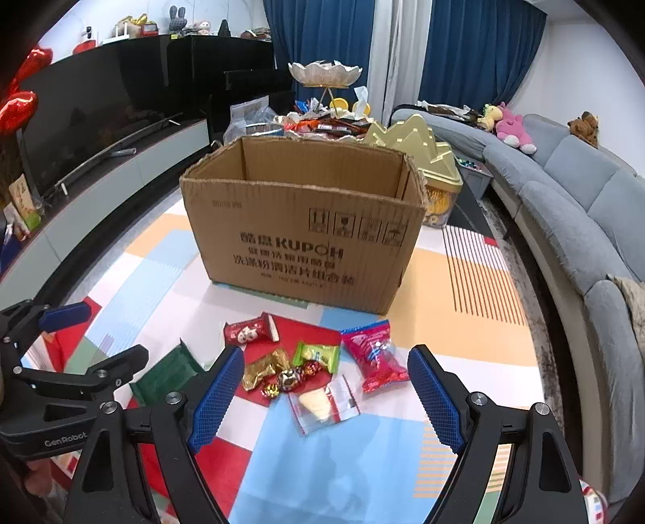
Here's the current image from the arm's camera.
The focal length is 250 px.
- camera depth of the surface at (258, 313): 281 millimetres.
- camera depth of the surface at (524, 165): 1033 millimetres.
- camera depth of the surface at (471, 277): 346 millimetres.
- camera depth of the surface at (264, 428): 192 millimetres.
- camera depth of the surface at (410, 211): 179 millimetres.
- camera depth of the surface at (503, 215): 1289 millimetres.
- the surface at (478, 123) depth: 1610 millimetres.
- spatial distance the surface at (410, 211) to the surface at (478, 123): 2354 millimetres.
